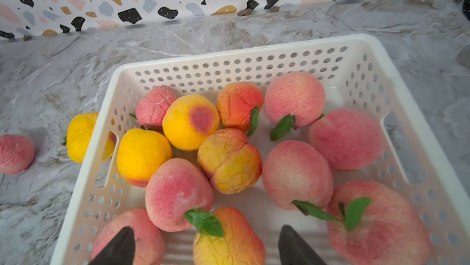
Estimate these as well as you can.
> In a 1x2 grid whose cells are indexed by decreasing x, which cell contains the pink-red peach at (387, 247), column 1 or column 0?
column 0
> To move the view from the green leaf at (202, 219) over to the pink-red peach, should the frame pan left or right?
right
